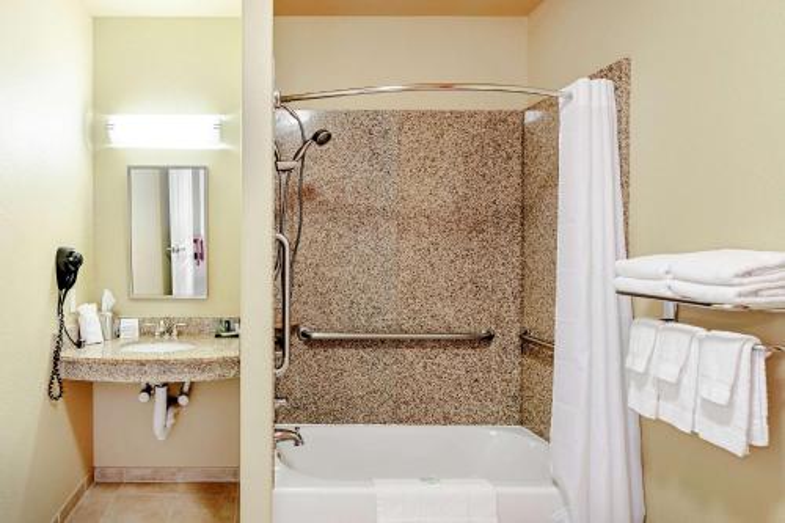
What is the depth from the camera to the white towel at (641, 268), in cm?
161.7
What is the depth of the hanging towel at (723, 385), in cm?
136.9
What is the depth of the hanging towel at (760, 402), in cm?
132.3
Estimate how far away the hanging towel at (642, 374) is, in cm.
168.7
